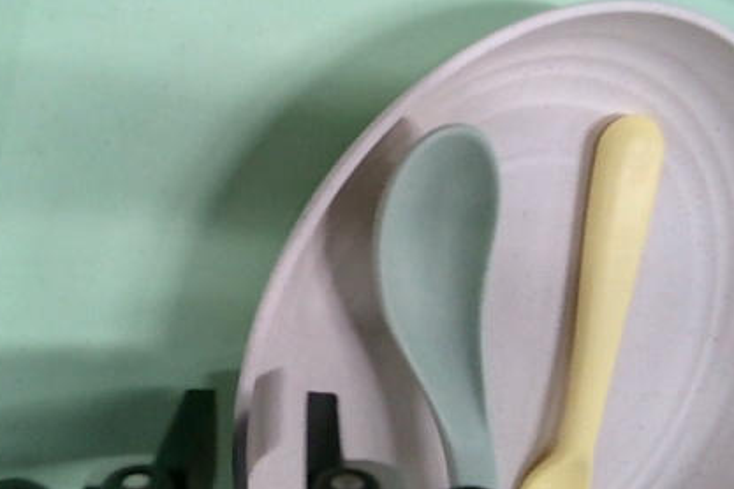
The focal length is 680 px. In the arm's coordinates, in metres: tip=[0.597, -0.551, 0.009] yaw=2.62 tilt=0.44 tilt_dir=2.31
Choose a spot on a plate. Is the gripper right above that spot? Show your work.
Plate: pixel (726, 298)
Spot straight below the gripper: (260, 458)
Gap right in the image ≈ 0.167 m
Gap up in the image ≈ 0.012 m
Image right, in the arm's axes = (cos(yaw), sin(yaw)) = (cos(2.62), sin(2.62)) = (-0.867, 0.498)
Image up, in the arm's axes = (-sin(yaw), cos(yaw)) = (-0.498, -0.867)
Move = gap right * image right + gap up * image up = 0.167 * (-0.867, 0.498) + 0.012 * (-0.498, -0.867) = (-0.151, 0.073) m
Goal = tip + move = (0.597, -0.551) + (-0.151, 0.073) = (0.446, -0.478) m
Length of the move = sqrt((-0.151)^2 + 0.073^2) = 0.168 m
Lined up (within 0.02 m)? 0.168 >= 0.02, so no
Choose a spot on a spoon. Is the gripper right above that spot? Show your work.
Spoon: pixel (435, 220)
Spot straight below the gripper: (260, 458)
Gap right in the image ≈ 0.036 m
Gap up in the image ≈ 0.059 m
Image right, in the arm's axes = (cos(yaw), sin(yaw)) = (cos(2.62), sin(2.62)) = (-0.867, 0.498)
Image up, in the arm's axes = (-sin(yaw), cos(yaw)) = (-0.498, -0.867)
Move = gap right * image right + gap up * image up = 0.036 * (-0.867, 0.498) + 0.059 * (-0.498, -0.867) = (-0.061, -0.033) m
Goal = tip + move = (0.597, -0.551) + (-0.061, -0.033) = (0.536, -0.584) m
Length of the move = sqrt((-0.061)^2 + (-0.033)^2) = 0.069 m
Lined up (within 0.02 m)? 0.069 >= 0.02, so no
